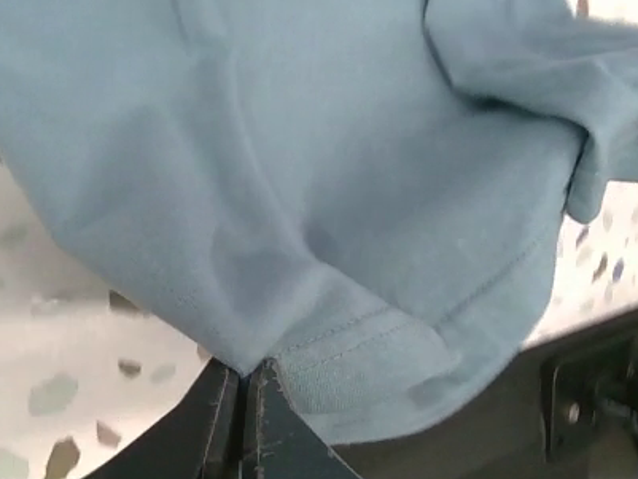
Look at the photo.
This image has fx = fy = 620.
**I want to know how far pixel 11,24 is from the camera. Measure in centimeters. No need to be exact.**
20cm.

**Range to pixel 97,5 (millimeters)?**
The depth is 213mm.

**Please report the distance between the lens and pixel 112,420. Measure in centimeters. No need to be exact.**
It's 24cm away.

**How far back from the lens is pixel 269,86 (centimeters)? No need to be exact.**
The camera is 25cm from pixel 269,86.

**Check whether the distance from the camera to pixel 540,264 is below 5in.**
No.

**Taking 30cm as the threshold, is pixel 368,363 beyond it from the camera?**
No.

